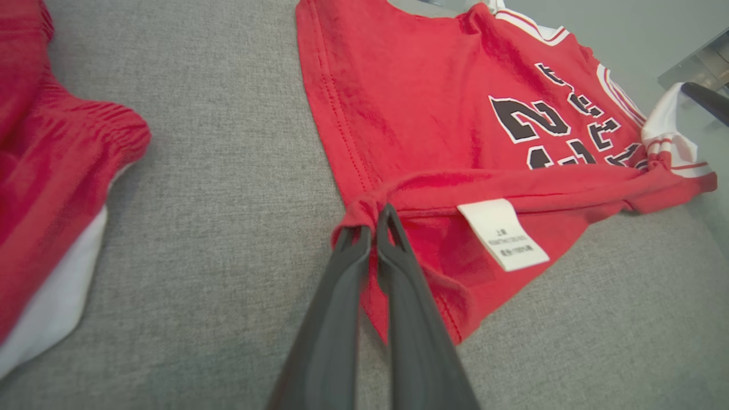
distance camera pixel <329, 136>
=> Looks like 14.4 cm.
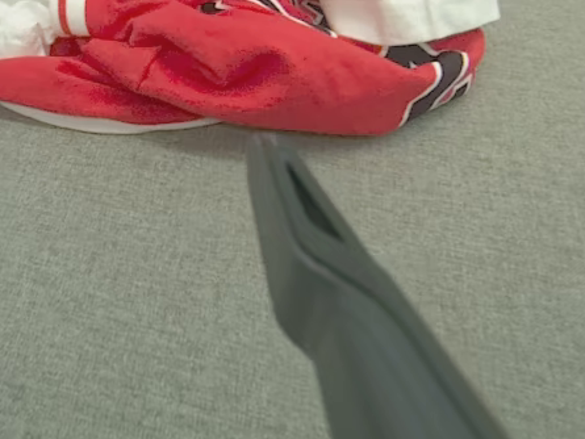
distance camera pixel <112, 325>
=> Looks like 19.9 cm.
